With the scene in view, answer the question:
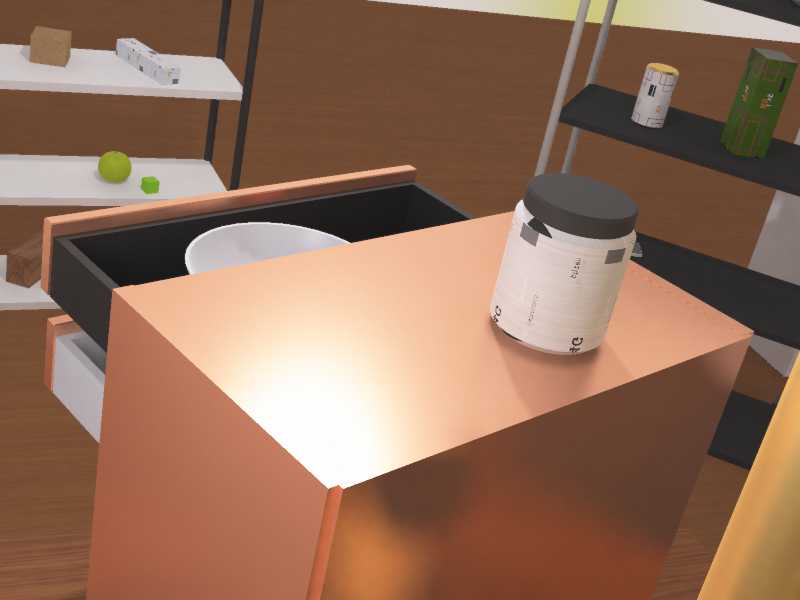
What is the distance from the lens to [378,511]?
0.655 meters

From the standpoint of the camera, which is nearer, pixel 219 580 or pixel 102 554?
pixel 219 580

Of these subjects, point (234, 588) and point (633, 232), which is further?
point (633, 232)

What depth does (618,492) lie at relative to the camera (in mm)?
858

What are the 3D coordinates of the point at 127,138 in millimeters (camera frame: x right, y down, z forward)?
(-812, -481, 3442)

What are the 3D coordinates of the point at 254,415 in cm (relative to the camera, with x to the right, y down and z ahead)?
(-8.4, 6.7, 66.5)

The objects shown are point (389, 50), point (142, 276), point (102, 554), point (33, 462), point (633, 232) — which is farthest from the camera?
point (389, 50)

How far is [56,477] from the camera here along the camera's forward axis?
2.032 meters

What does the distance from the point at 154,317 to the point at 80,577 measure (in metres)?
0.363

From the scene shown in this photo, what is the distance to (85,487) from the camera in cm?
202.3

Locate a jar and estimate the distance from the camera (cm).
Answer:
[564,263], 76.1 cm

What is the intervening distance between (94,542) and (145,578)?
7.3cm

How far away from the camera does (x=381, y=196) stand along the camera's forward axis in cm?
107.9

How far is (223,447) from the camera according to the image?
0.692m

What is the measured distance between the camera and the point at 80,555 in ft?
3.344

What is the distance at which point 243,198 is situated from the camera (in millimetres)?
978

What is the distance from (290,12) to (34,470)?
3.379 m

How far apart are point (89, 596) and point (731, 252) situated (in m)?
2.987
